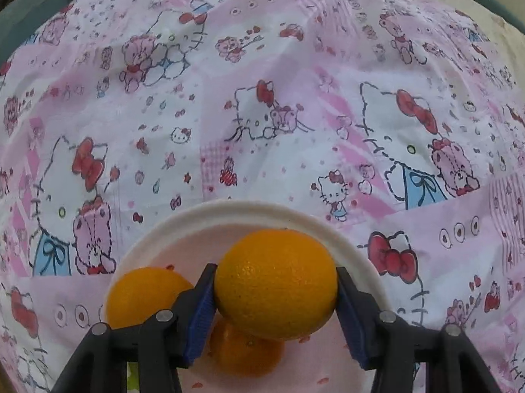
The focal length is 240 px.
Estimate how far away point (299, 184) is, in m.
0.174
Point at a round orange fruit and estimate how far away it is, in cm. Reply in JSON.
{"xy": [276, 280], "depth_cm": 9.1}
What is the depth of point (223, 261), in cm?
10.2
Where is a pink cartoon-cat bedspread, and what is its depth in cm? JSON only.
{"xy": [350, 100], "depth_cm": 20.2}
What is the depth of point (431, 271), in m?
0.151
